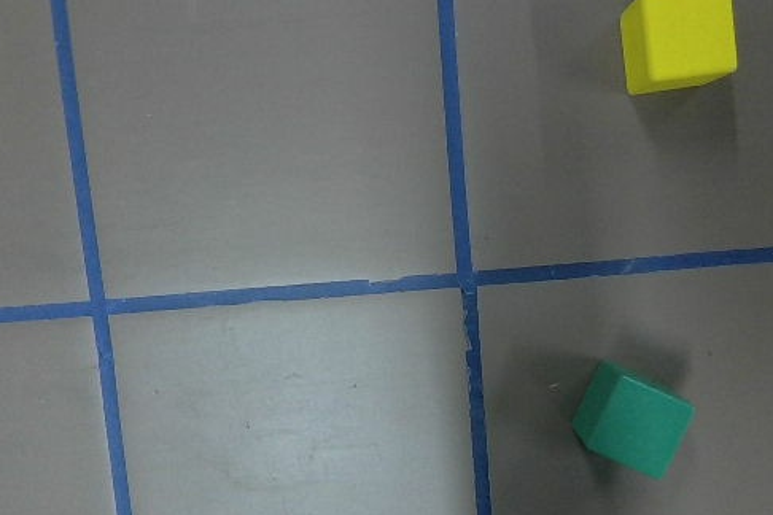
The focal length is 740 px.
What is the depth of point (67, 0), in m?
0.46
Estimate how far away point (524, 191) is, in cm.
47.1
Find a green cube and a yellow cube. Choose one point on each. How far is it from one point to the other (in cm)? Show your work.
Green cube: at (633, 420), depth: about 43.5 cm
Yellow cube: at (678, 37), depth: about 41.3 cm
Gap in the image plane: about 21.9 cm
Depth gap = 43.5 - 41.3 = 2.2 cm
Total distance = sqrt(gap in the image plane^2 + depth gap^2) = sqrt(21.9^2 + 2.2^2) = 22.0 cm
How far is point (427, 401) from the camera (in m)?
0.49
